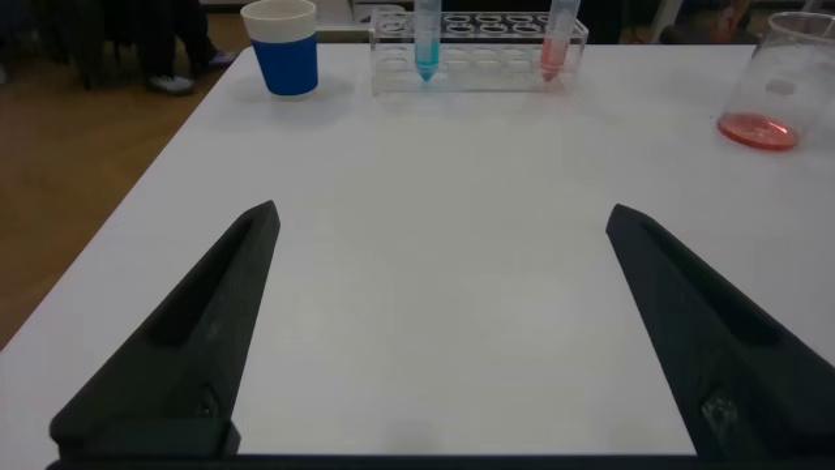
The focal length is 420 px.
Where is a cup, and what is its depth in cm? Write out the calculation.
Pixel: (279, 20)
Edge pixels: (253, 49), (316, 46)
Size in pixels = sqrt((316 - 253)^2 + (49 - 46)^2) = 63 px
Physical size: about 6.5 cm
Depth = focal length * physical size / size in pixels = 420 * 6.5 / 63 = 43.3 cm
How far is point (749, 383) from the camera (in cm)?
7.2
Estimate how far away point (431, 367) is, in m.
0.239
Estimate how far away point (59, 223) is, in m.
1.389
